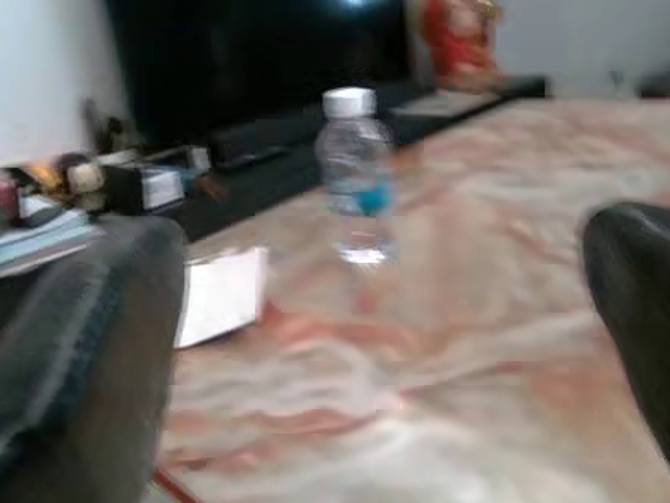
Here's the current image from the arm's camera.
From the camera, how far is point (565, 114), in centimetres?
Somewhere near 92 centimetres.
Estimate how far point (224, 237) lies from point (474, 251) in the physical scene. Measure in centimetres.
Close to 26 centimetres.
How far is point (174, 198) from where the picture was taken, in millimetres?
About 1349 millimetres.
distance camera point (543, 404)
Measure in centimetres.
The depth is 33 centimetres.
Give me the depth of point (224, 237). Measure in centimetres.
Maybe 63 centimetres.
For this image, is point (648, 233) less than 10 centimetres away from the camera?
Yes.
